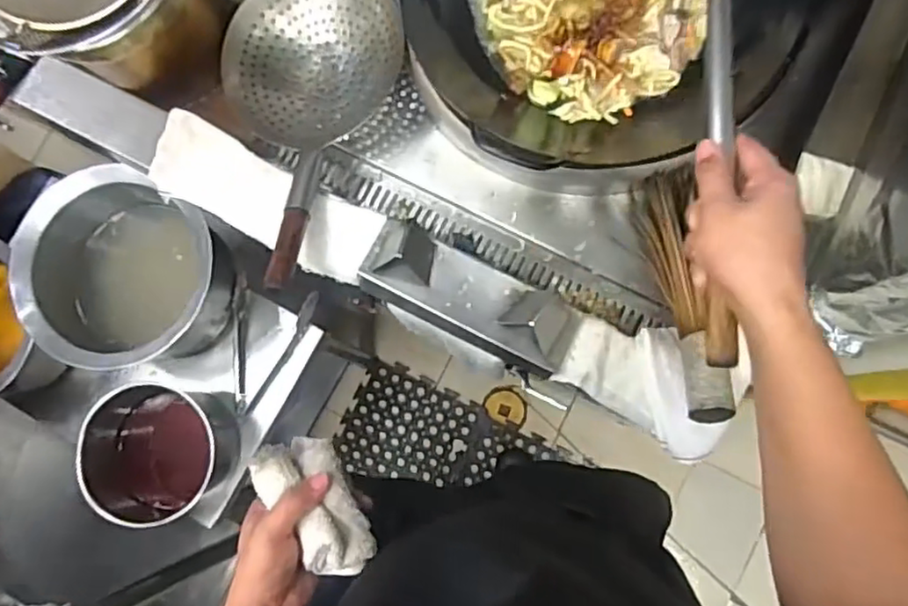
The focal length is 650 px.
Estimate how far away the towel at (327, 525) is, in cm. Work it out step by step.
Endpoints: (281, 444), (344, 577)
Real size: about 12.5 cm
Size in pixels = sqrt((344 - 281)^2 + (577 - 444)^2) = 147 px
Depth = focal length * real size / size in pixels = 650 * 12.5 / 147 = 55.3 cm
